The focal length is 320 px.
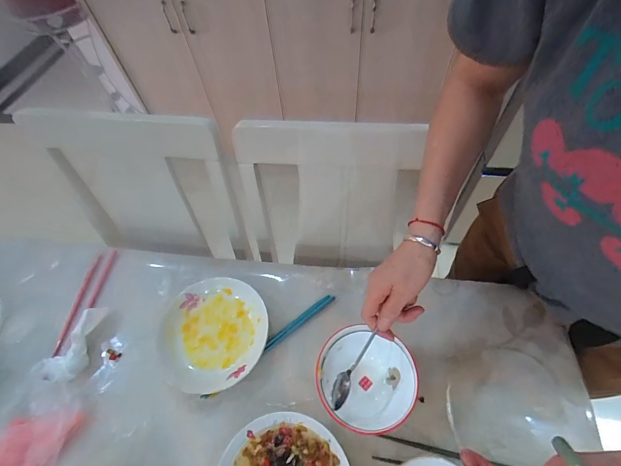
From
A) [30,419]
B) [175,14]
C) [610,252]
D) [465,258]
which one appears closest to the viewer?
[610,252]

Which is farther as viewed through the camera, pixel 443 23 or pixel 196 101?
pixel 196 101

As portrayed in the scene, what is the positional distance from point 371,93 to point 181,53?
83.8cm

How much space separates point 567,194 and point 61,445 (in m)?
0.647

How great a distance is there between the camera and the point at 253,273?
0.583m

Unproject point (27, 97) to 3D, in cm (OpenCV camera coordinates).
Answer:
(-134.3, -64.5, 150.0)

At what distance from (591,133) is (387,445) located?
40.4cm

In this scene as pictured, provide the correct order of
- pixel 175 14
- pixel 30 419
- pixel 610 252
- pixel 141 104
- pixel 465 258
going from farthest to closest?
pixel 141 104, pixel 175 14, pixel 465 258, pixel 30 419, pixel 610 252

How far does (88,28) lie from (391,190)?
4.688ft

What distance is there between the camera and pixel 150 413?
0.448 m

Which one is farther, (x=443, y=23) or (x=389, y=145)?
(x=443, y=23)

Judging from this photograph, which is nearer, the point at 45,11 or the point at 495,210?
the point at 495,210

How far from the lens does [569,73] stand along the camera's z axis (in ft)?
0.723

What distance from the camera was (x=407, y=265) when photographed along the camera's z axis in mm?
365

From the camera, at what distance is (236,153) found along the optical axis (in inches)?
21.02

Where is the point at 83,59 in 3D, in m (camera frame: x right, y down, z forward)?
(-0.995, -0.763, 1.383)

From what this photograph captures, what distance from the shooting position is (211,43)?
1281mm

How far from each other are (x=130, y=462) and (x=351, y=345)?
1.099ft

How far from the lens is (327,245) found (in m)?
0.644

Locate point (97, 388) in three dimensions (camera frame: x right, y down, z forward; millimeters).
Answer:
(-310, 227, 461)

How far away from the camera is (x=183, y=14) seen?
1.124m

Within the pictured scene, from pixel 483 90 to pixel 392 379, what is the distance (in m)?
0.375

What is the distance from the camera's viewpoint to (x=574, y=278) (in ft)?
1.014
